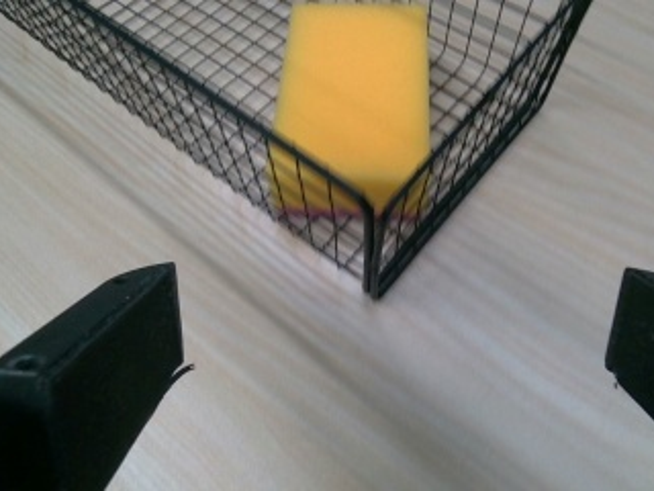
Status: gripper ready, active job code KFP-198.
**Question:** Tell me the distance from the viewpoint to the spot at pixel (189, 109). In mm, please. No need to be exact.
**Answer:** It's roughly 246 mm from the lens.

**Question:** Distance of the spot at pixel (534, 127) from the lens? In mm, please. No need to be exact.
**Answer:** I'd say 226 mm.

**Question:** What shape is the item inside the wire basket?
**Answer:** It is a rectangular block.

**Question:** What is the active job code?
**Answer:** KFP-198

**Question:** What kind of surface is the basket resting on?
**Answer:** A light wood-grain surface

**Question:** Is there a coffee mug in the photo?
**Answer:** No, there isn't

**Question:** What depth does the camera see the yellow sponge at (356, 97) at? In mm, please. No need to be exact.
**Answer:** Around 200 mm.

